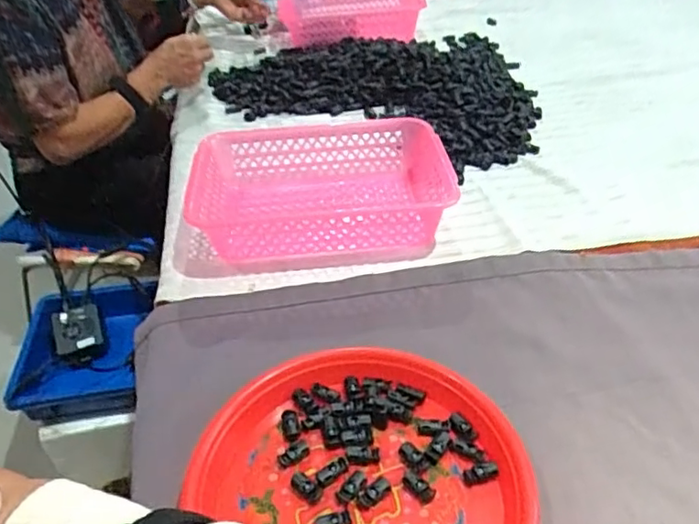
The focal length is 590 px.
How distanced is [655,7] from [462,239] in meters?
0.963

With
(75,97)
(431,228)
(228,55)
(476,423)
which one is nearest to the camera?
(476,423)

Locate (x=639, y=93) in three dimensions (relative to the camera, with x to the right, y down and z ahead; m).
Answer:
(0.507, -0.293, 1.027)

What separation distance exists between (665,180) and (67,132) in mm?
882

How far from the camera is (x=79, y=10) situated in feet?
3.111

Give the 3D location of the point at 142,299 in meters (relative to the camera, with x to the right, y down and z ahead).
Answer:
(-0.375, 0.067, 1.066)

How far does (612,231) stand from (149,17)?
1.058m

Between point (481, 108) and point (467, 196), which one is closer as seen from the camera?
point (467, 196)

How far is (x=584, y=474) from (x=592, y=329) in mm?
165

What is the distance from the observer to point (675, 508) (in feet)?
1.470

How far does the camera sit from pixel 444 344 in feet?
1.887

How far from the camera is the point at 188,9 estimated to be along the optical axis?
1.275 m

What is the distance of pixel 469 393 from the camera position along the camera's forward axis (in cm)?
50.2

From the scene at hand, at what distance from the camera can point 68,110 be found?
90.3 centimetres

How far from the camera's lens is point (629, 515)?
1.457 feet

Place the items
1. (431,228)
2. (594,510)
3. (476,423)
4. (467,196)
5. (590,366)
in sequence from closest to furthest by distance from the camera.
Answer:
(594,510)
(476,423)
(590,366)
(431,228)
(467,196)

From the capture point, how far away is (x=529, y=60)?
1.160 meters

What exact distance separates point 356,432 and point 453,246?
29.2cm

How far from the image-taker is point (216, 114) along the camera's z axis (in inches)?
42.07

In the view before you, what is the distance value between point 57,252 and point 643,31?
1239 millimetres

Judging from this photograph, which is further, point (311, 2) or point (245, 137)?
point (311, 2)

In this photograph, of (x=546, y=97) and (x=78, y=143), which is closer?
(x=78, y=143)

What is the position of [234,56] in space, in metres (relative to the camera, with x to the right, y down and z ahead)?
(-0.255, -0.458, 1.310)
